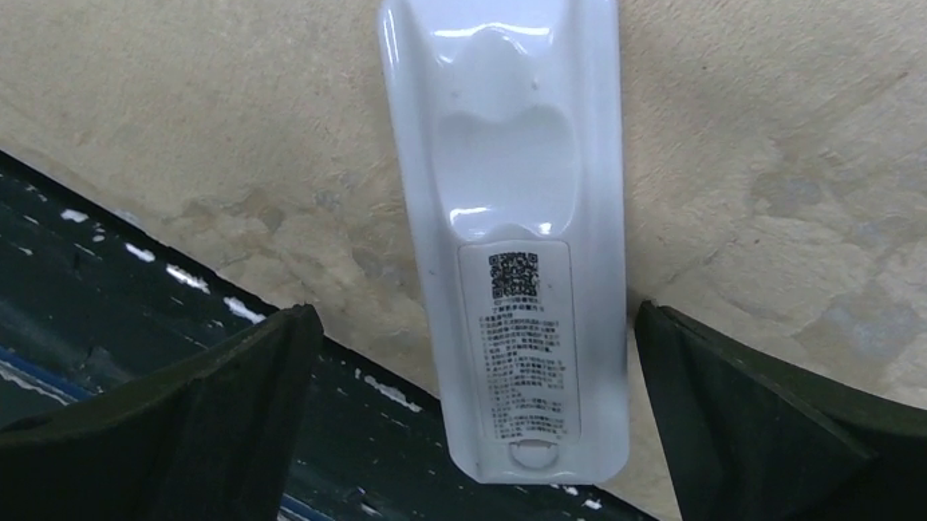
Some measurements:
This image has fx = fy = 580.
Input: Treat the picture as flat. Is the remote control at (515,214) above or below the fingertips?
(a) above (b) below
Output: (a)
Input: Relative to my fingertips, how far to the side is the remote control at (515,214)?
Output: right by 8 mm
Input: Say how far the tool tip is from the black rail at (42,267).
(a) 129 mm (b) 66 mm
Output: (a)
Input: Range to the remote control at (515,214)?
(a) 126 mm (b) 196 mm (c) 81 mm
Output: (a)
